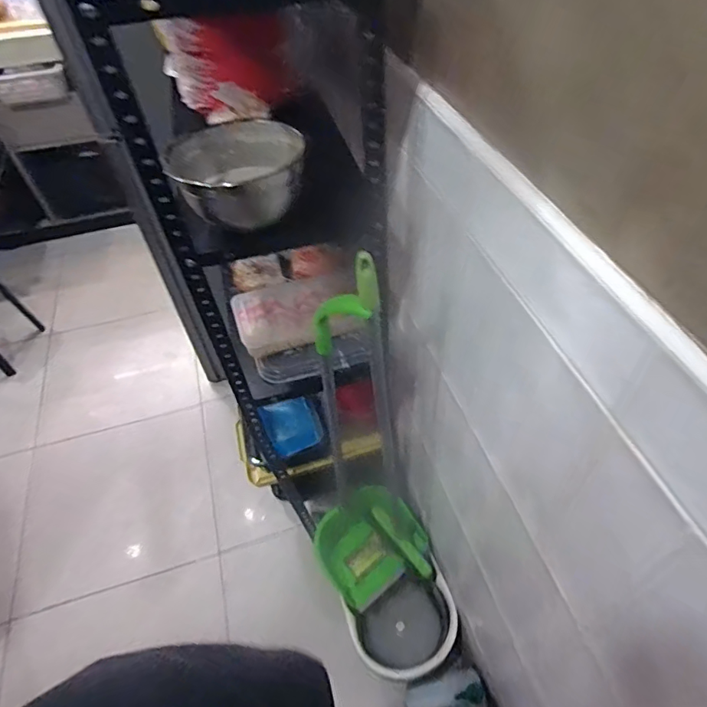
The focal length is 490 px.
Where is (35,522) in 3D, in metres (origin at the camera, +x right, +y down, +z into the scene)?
(-1.099, 0.585, 1.785)

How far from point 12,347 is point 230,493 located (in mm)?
1429

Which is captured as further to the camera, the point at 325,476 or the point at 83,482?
the point at 83,482

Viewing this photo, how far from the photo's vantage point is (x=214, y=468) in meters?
1.909

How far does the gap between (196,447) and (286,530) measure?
509 mm

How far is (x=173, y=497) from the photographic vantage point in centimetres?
185.7

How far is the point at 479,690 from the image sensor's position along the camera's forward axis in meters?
1.164

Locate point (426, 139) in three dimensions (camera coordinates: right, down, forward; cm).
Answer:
(9.9, -28.9, 64.8)

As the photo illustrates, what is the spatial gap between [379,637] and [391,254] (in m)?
1.130

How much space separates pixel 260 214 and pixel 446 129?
0.268 metres

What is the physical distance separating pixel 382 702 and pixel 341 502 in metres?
0.571

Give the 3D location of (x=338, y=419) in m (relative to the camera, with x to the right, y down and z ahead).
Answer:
(-0.035, 0.173, 1.322)

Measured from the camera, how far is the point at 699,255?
31.8 centimetres

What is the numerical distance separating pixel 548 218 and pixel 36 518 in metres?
1.987

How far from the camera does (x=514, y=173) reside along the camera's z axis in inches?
18.82

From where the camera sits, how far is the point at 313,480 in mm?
1351

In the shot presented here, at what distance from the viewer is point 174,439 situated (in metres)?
1.994

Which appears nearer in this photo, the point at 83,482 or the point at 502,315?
the point at 502,315

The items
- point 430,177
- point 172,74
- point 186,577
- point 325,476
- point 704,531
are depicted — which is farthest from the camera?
point 186,577

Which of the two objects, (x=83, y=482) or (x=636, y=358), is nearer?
(x=636, y=358)

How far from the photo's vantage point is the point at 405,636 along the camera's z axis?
1.410 meters

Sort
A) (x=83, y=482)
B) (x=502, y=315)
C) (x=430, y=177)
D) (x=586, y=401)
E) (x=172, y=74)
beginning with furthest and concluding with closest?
1. (x=83, y=482)
2. (x=172, y=74)
3. (x=430, y=177)
4. (x=502, y=315)
5. (x=586, y=401)

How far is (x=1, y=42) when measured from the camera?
2164 mm
